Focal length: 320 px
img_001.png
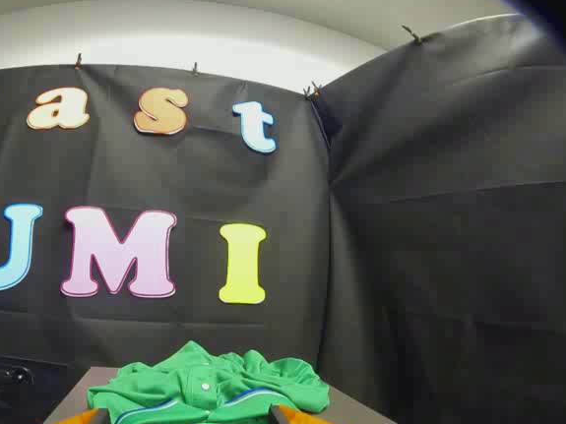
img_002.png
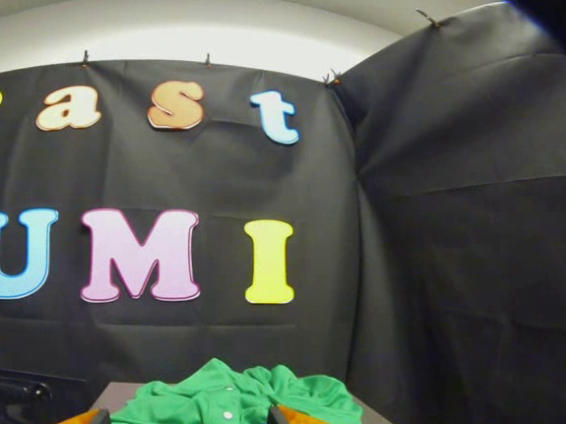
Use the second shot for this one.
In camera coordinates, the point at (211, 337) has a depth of 89.3 cm.
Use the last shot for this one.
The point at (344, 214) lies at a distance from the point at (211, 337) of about 66.8 cm.
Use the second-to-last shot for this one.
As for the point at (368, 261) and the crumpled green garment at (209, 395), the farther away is the point at (368, 261).
